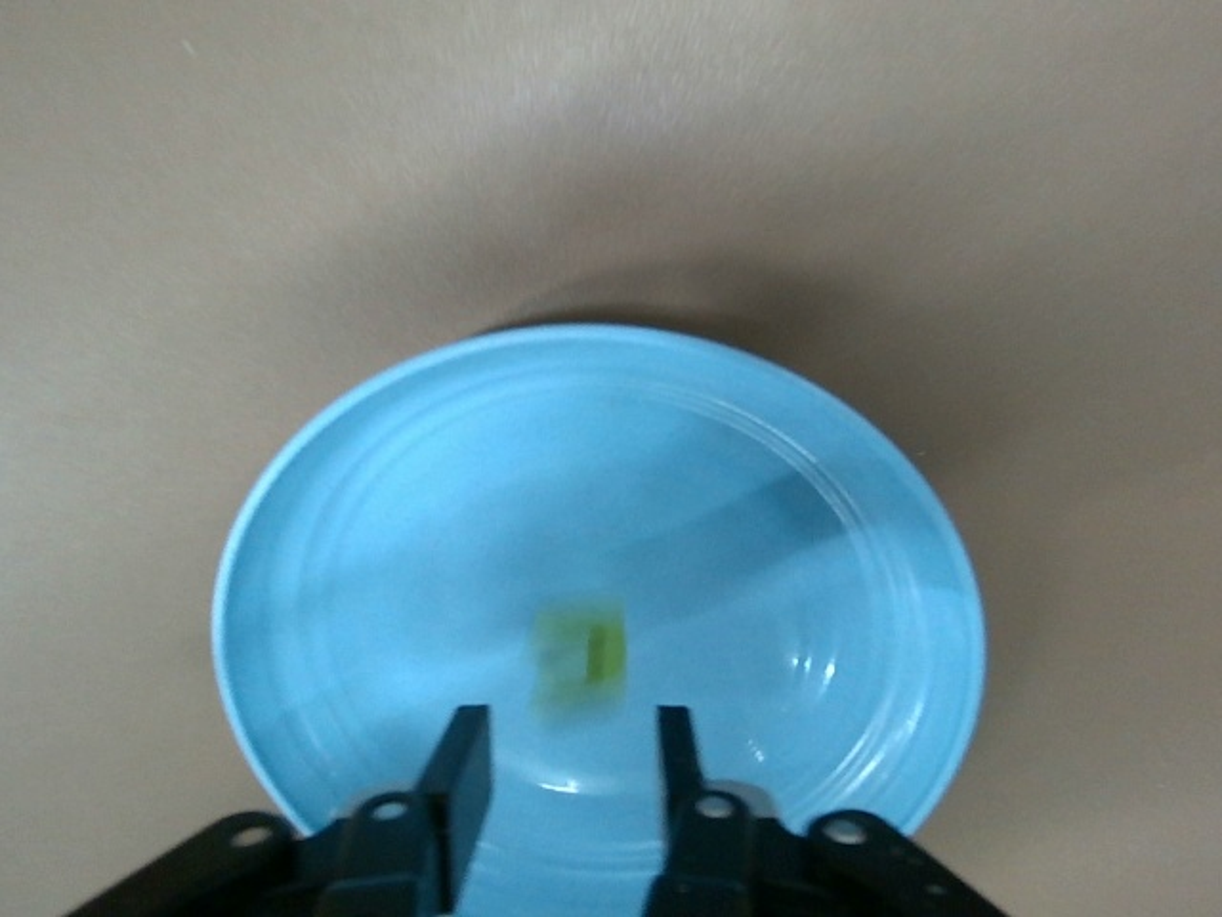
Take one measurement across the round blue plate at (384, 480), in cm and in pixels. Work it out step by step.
Physical size ≈ 19.0 cm
Edge pixels: (231, 725), (942, 509)
Size in pixels = √((942 − 231)² + (725 − 509)²) = 743 px
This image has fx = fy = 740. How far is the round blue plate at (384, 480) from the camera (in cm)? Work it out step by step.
Depth = focal length × physical size / size in pixels = 740 × 19.0 / 743 = 18.9 cm
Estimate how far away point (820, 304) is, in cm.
17.4
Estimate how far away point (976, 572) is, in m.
0.201
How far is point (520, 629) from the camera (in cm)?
20.7
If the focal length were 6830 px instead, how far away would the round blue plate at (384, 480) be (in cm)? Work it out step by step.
Depth = focal length × physical size / size in pixels = 6830 × 19.0 / 743 = 174.7 cm
